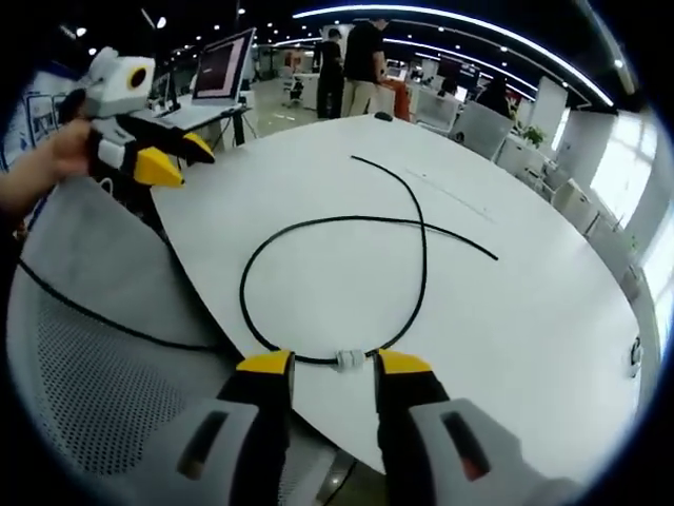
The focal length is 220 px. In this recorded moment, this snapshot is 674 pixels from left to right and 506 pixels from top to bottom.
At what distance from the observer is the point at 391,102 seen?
5.931 ft

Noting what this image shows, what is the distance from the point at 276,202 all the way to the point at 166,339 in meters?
0.31

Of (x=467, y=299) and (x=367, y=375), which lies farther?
(x=467, y=299)

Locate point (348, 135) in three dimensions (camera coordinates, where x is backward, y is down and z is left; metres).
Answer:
(-0.712, -0.428, -0.038)

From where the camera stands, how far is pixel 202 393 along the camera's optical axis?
0.603 ft

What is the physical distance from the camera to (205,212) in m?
0.39

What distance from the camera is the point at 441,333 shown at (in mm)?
270

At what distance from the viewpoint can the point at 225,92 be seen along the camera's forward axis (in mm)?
456

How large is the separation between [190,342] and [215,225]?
22.0 cm

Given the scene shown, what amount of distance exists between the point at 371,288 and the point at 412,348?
102mm

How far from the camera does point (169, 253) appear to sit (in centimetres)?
31.2

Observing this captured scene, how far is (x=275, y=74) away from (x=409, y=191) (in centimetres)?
583.5

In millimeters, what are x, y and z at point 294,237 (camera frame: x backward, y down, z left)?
(-360, -30, 71)

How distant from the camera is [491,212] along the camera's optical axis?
0.49 m

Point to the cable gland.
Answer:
[348,359]

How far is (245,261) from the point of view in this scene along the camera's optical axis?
31.9 cm

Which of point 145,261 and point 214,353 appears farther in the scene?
point 145,261

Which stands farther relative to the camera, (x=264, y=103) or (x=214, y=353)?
(x=264, y=103)
